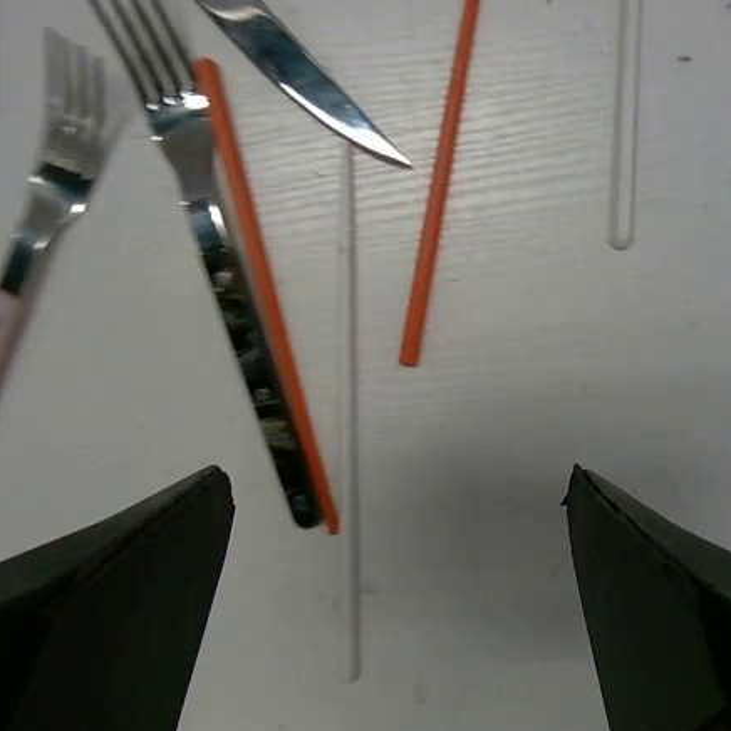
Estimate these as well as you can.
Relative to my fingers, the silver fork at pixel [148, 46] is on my left.
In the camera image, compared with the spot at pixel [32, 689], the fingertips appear higher.
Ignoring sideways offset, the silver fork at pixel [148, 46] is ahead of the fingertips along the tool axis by 0.177 m.
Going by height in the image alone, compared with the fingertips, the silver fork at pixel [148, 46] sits higher.
